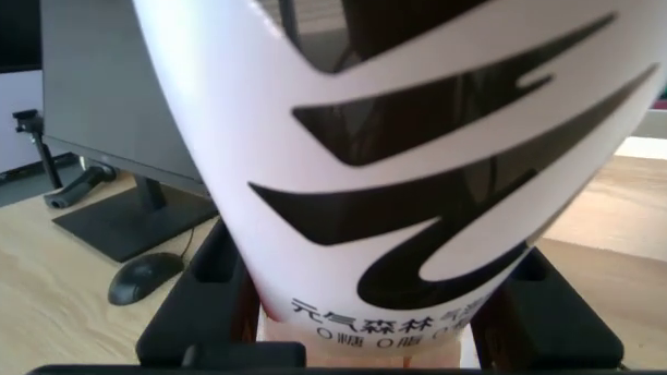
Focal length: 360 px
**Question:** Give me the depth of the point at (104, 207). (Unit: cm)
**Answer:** 62.8 centimeters from the camera.

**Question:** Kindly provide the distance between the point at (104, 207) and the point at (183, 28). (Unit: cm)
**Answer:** About 70.8 centimeters, straight-line.

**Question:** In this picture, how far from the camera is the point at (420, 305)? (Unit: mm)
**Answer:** Estimated at 66 millimeters.

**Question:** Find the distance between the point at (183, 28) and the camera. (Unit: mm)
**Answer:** Around 40 millimeters.

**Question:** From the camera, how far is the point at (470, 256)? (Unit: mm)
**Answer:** It's 58 millimeters away.

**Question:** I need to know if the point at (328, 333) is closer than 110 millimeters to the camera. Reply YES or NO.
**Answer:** YES

